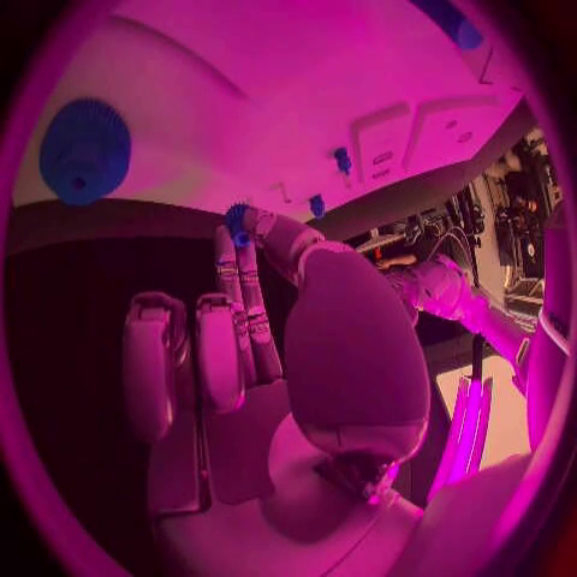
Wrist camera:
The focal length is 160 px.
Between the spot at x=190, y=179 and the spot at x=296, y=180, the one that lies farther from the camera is the spot at x=296, y=180.
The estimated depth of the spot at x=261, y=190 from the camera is 17.1 centimeters.
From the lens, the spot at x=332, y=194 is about 22.4 centimeters away.
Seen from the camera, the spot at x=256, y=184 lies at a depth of 15.8 centimeters.
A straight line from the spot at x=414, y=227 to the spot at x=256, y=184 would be 154.1 centimeters long.
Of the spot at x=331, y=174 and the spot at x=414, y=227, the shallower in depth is the spot at x=331, y=174.
